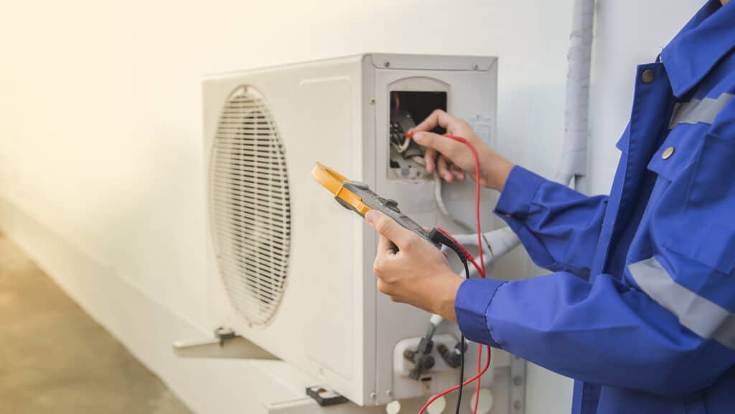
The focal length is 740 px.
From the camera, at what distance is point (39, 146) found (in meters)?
5.02

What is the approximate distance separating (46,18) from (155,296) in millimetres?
2387

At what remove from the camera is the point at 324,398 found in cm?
131

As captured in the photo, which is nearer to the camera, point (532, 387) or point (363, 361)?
point (363, 361)

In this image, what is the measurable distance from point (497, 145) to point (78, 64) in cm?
328

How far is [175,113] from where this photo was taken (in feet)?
9.37

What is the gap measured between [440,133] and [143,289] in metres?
2.43

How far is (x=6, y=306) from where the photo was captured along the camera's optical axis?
4160 mm

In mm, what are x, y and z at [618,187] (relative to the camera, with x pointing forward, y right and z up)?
(941, 319, 24)

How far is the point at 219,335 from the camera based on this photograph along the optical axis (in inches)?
67.8

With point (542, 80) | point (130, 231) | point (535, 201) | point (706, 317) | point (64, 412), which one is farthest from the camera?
point (130, 231)

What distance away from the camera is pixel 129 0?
3.29m

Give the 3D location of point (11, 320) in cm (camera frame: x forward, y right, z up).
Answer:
(394, -189, -60)

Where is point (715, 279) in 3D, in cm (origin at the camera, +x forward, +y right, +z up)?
(70, 33, -7)

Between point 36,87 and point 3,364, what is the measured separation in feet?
7.51

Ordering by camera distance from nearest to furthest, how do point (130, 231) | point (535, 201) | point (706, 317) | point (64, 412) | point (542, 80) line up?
point (706, 317) < point (535, 201) < point (542, 80) < point (64, 412) < point (130, 231)

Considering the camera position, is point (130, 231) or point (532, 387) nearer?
point (532, 387)

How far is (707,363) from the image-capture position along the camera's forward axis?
740 mm

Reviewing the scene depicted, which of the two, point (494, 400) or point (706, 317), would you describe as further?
point (494, 400)

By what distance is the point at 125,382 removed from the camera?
10.4ft

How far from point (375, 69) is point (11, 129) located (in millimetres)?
5184

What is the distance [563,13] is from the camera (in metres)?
1.37

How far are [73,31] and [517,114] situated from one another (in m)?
3.39
